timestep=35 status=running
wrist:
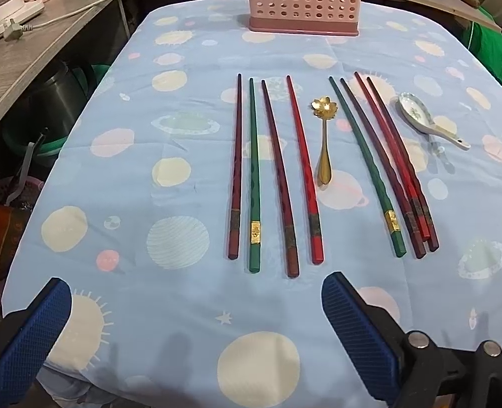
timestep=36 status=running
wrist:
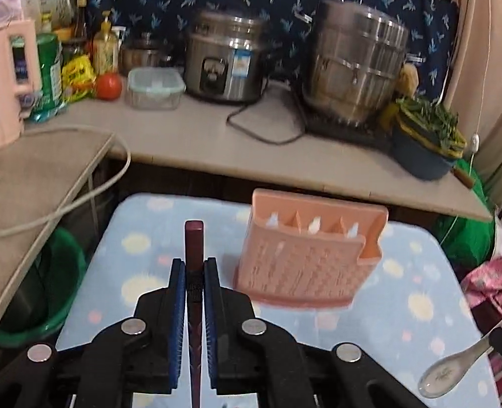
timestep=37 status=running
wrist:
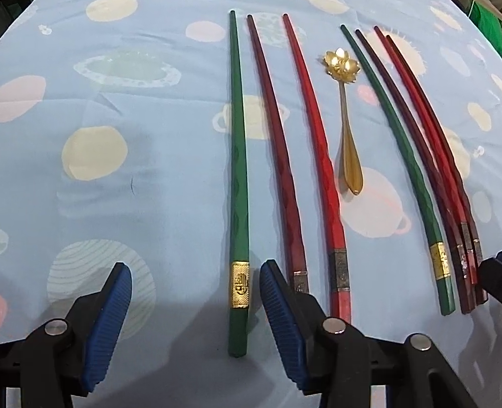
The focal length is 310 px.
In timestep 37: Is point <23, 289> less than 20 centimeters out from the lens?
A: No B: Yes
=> B
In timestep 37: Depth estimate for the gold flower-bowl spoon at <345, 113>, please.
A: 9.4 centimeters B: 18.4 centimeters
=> B
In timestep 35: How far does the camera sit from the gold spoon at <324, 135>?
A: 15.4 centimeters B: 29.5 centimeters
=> B
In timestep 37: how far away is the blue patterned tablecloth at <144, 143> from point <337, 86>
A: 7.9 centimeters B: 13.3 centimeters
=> B
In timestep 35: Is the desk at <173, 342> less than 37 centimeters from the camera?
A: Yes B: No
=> A
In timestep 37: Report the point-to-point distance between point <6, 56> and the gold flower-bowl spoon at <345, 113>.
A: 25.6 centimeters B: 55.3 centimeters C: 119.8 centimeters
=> A
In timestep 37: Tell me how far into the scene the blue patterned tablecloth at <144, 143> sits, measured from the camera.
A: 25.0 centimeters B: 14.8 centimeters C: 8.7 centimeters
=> B
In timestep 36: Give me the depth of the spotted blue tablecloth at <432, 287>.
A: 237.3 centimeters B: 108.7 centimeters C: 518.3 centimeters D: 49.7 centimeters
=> D
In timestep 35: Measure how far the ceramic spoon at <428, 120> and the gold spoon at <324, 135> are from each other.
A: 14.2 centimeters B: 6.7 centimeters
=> A
